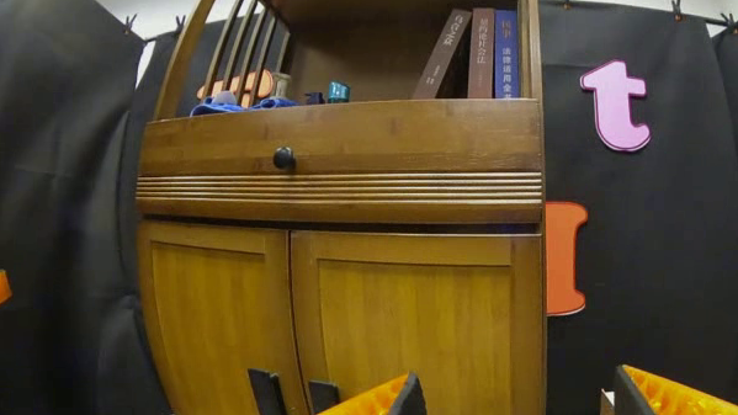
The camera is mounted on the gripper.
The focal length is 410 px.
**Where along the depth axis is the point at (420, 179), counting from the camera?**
About 41.1 cm from the camera.

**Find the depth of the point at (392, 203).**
Estimated at 41.6 cm.

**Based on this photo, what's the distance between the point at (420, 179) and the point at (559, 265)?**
Close to 63.0 cm.

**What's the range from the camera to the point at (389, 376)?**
Looks like 42.6 cm.

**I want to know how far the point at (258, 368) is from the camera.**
47.3 cm.

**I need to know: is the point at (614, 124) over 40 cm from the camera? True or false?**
true

